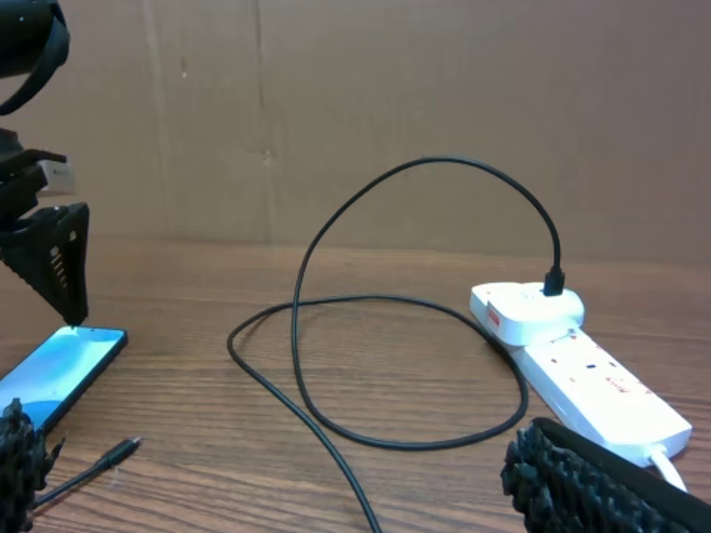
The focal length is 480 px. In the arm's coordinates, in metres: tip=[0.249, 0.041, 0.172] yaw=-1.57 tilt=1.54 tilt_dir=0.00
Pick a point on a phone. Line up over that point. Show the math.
Phone: at (58, 370)
Going straight down, the gripper lands: below the picture
Error right in the picture ≈ -0.206 m
Error up in the picture ≈ 0.253 m
Picture right, in the arm's axes = (cos(yaw), sin(yaw)) = (cos(-1.57), sin(-1.57)) = (0.001, -1.000)
Picture up, in the arm's axes = (-sin(yaw), cos(yaw)) = (1.000, 0.001)
Move = error right * picture right + error up * picture up = -0.206 * (0.001, -1.000) + 0.253 * (1.000, 0.001) = (0.253, 0.206) m
Target = tip + move = (0.249, 0.041) + (0.253, 0.206) = (0.502, 0.247) m
Distance to move = sqrt(0.253^2 + 0.206^2) = 0.326 m
Lined up before the move (within 0.02 m)? 0.326 >= 0.02, so no
